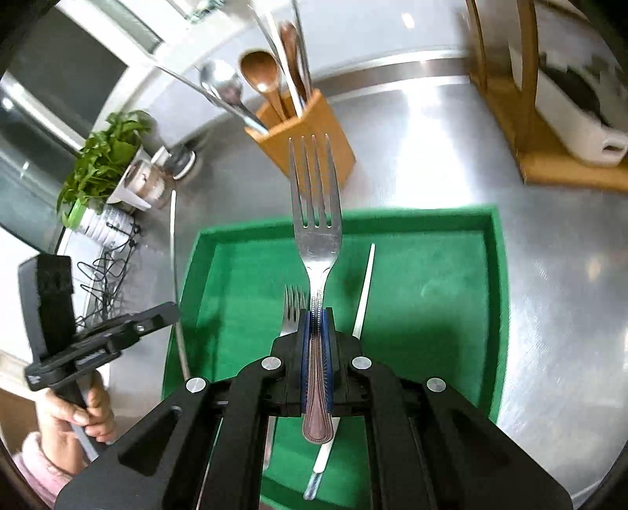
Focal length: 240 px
Answer this for the image: the tray near <431, 294> closer to the camera than the spot at <157, 197>? Answer yes or no. Yes.
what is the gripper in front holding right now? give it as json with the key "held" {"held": "fork"}
How far from the camera would you say the holder near <318, 119> is? Give it in mm. 196 millimetres.
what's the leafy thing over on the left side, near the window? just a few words a green potted plant
Tell me how far into the scene the slim pale utensil near <364, 290> sits, measured from the camera. Give it in mm. 193 millimetres.
I'd like to know the distance between the holder near <318, 119> and the tray near <431, 294>. Give it in mm. 179 millimetres.
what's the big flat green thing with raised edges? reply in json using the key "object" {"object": "tray"}
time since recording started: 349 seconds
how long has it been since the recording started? it's been 349 seconds since the recording started.
